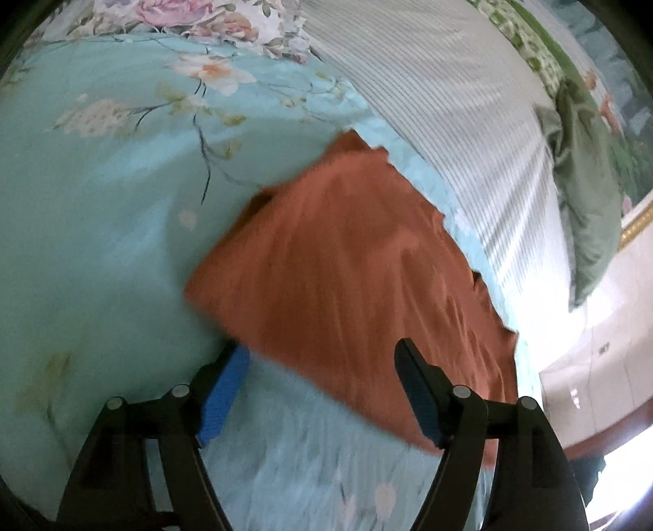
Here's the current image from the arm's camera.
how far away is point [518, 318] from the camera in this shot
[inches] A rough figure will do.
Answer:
23in from the camera.
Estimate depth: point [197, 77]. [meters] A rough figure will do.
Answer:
Its depth is about 0.18m.
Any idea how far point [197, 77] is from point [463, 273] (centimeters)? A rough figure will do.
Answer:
The distance is about 43cm.
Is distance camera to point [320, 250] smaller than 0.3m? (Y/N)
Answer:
Y
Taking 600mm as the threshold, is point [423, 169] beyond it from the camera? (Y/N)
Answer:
N
